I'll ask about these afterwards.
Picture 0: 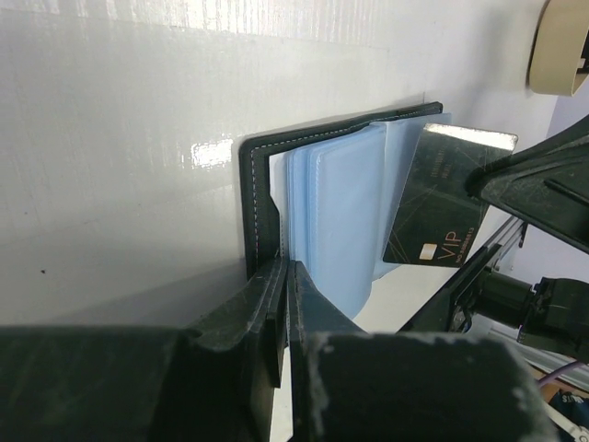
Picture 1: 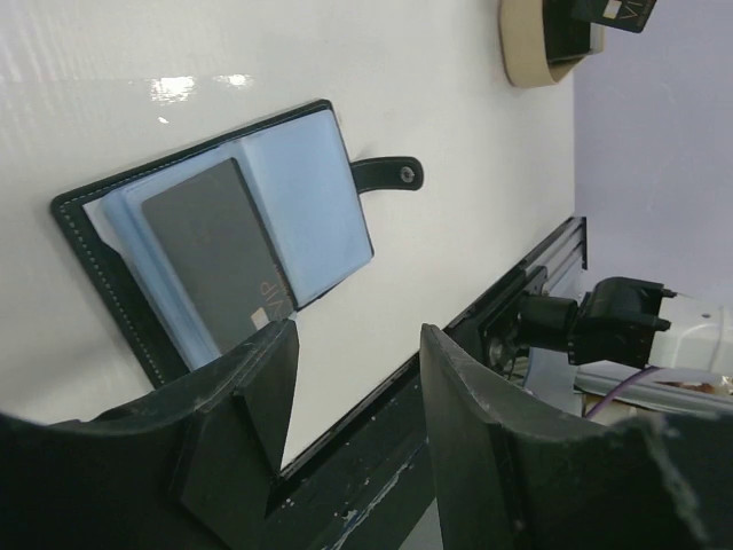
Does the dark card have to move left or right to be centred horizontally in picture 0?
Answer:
left
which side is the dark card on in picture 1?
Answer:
left
